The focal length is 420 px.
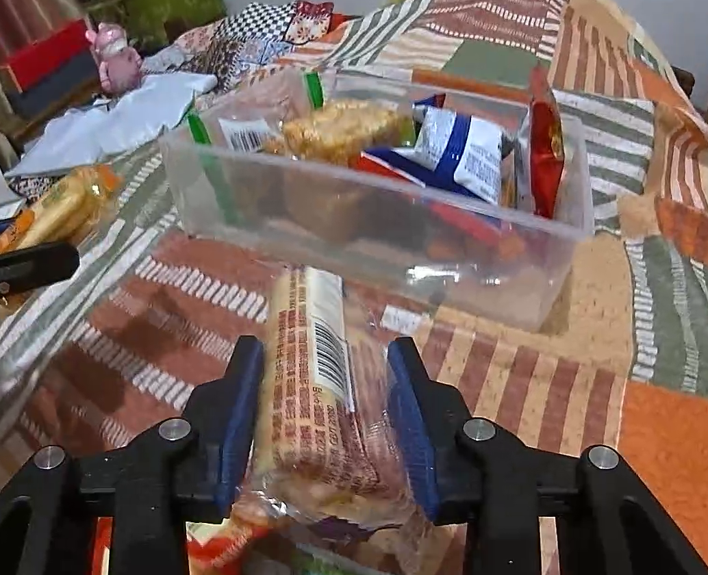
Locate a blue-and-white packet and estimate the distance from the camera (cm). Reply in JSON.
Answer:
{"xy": [461, 150], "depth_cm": 22.8}

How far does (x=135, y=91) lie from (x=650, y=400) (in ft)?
3.584

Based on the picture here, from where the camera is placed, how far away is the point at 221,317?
0.242 metres

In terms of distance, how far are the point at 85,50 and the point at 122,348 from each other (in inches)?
44.20

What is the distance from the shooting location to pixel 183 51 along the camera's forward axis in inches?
38.33

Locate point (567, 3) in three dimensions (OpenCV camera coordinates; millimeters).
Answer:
(324, -401, 457)

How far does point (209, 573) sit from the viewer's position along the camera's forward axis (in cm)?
13.3

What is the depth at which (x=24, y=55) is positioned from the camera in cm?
72.7

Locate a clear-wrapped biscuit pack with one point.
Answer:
(327, 389)

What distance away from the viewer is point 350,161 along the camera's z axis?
0.771ft

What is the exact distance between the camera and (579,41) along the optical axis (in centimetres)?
41.6

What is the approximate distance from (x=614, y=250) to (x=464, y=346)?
5.52 inches

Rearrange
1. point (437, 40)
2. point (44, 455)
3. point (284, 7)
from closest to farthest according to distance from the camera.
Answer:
point (44, 455) < point (437, 40) < point (284, 7)

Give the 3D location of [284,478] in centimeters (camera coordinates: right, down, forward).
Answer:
(-1.5, 4.3, 8.7)

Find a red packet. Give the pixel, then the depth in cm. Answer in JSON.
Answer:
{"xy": [546, 136], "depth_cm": 21.5}

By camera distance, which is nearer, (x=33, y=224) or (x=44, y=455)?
(x=44, y=455)

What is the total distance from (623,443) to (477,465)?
0.531 feet

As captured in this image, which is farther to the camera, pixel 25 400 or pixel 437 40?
pixel 437 40

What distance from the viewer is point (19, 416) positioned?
7.94 inches

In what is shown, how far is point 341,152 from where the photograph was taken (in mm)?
227
